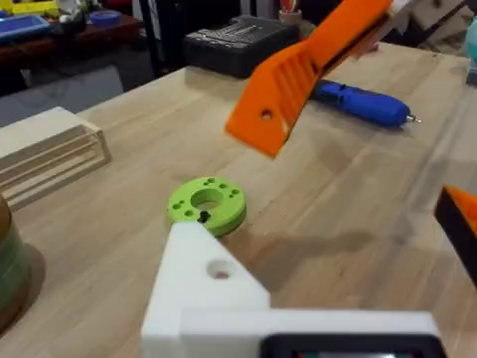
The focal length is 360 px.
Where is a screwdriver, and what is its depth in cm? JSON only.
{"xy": [373, 105], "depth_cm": 56.6}
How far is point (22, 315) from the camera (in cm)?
32.2
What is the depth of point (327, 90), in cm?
61.7
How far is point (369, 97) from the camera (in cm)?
57.4
